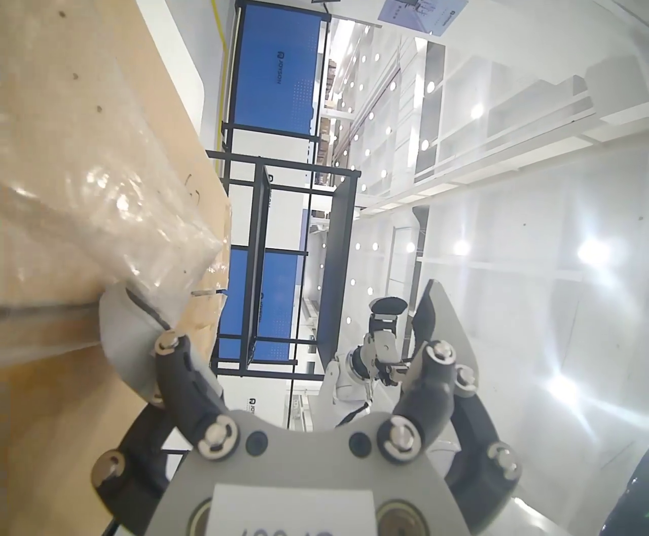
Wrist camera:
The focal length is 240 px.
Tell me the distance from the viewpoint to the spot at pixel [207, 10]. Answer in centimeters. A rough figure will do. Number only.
195
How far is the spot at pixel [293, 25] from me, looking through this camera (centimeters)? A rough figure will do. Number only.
278
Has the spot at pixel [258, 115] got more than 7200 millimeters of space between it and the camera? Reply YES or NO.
NO
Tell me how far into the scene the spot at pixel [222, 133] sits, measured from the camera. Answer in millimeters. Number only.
2894
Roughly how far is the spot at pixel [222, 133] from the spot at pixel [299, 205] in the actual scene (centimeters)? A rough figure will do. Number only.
127
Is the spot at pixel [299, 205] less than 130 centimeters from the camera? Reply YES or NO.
NO
